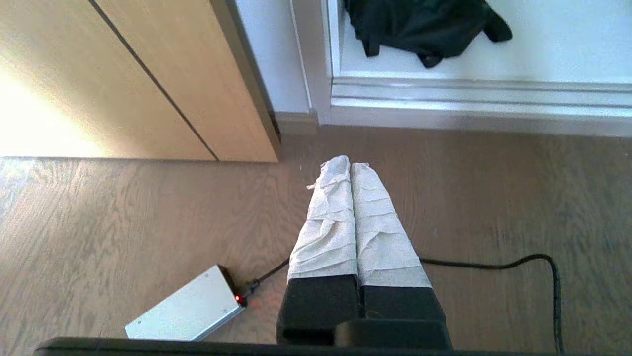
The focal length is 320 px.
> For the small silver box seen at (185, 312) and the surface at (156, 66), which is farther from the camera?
the small silver box seen at (185, 312)
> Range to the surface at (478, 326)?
601 mm
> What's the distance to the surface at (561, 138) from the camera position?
742 mm
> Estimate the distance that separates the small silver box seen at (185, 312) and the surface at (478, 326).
556 mm
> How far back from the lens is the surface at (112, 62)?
492 mm
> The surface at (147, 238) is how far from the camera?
723 mm
